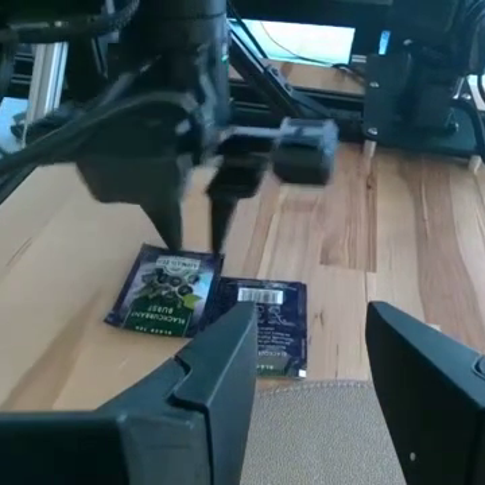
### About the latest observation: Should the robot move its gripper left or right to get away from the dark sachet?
Right.

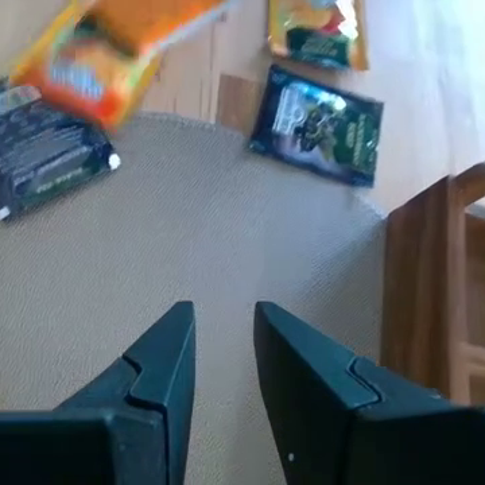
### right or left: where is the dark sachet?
Right.

